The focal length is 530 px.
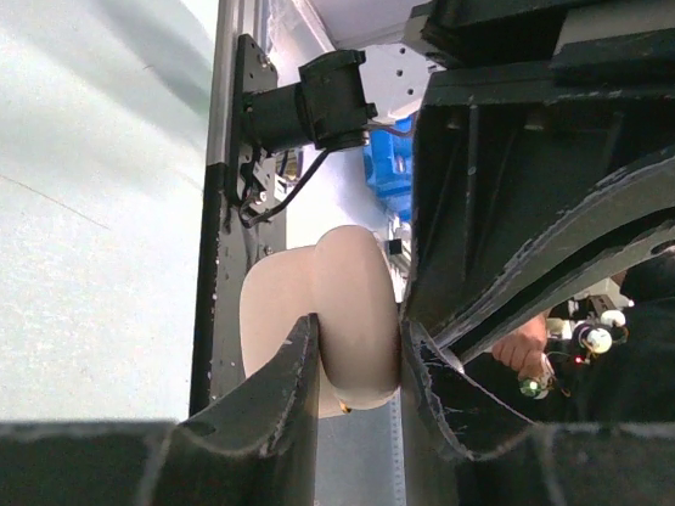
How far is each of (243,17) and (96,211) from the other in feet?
1.085

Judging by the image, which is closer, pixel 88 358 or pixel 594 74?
pixel 594 74

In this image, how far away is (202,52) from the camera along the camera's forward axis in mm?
508

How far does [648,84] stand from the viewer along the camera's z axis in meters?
0.094

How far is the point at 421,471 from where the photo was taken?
0.091 m

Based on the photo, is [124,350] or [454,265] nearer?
[454,265]

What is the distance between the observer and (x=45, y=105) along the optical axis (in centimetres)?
33.5

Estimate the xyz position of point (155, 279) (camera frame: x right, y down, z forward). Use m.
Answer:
(-0.135, 0.020, 0.398)

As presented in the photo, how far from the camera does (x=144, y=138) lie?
1.356 feet

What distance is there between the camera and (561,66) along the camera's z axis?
0.104 metres

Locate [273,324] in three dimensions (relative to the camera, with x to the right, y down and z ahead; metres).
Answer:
(-0.018, 0.021, 0.153)

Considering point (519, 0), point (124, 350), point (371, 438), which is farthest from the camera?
point (371, 438)

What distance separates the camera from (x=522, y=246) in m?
0.133

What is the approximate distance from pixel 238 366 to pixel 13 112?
0.261 meters

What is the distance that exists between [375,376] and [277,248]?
0.439 meters

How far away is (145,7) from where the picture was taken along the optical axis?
440mm

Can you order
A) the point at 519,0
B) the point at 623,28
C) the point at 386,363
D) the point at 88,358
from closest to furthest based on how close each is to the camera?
the point at 623,28 → the point at 519,0 → the point at 386,363 → the point at 88,358

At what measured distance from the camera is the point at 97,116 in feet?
1.221

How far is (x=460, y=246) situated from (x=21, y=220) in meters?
0.265

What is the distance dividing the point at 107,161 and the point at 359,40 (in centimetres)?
60.1

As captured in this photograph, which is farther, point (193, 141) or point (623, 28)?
point (193, 141)

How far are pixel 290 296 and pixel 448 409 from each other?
3.06 inches

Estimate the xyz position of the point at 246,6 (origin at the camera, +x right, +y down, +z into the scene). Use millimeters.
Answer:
(-101, -275, 596)
